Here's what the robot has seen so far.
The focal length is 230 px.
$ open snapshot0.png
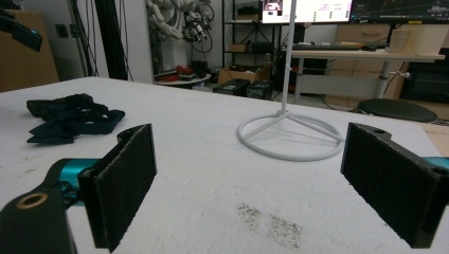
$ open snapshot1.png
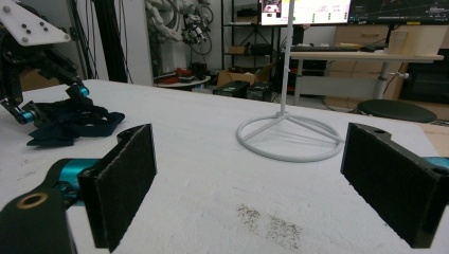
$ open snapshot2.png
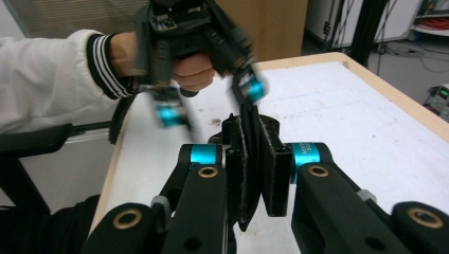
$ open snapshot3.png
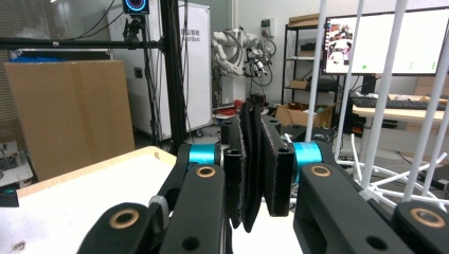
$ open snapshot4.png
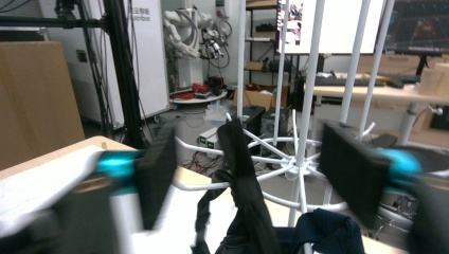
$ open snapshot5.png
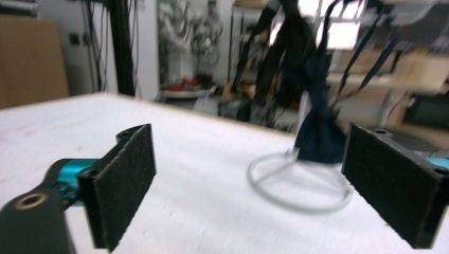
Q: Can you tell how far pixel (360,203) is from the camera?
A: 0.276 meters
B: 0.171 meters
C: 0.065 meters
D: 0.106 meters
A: A
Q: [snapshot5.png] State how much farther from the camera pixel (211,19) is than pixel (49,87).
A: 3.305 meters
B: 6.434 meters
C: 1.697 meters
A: C
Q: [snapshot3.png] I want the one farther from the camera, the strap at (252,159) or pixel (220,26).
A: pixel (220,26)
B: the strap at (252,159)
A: A
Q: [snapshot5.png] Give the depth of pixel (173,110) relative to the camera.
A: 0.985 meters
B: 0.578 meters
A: B
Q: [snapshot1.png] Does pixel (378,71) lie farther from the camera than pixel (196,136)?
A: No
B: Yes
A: B
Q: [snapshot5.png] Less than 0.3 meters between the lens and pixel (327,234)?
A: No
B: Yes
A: B
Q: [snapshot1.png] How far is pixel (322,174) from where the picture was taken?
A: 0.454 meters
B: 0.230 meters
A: B
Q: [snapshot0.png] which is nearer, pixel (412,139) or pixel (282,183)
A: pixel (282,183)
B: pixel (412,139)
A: A
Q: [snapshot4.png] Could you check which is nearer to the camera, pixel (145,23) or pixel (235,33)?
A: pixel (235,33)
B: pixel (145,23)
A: B
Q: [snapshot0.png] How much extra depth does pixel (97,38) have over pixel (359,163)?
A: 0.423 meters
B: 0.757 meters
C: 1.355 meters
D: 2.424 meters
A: C
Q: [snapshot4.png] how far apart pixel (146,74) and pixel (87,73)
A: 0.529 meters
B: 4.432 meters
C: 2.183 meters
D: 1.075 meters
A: A
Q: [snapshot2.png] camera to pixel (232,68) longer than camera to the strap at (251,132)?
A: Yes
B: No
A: A
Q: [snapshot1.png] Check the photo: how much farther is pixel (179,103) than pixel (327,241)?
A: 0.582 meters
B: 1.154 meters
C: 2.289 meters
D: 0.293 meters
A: D
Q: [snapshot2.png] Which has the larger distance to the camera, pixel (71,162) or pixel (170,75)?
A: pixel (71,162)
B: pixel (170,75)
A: A
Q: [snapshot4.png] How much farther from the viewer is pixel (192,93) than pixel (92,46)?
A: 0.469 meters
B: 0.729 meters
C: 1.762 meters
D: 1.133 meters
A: C
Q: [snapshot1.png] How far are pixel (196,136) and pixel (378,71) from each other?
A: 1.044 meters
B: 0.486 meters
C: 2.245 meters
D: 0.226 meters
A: C
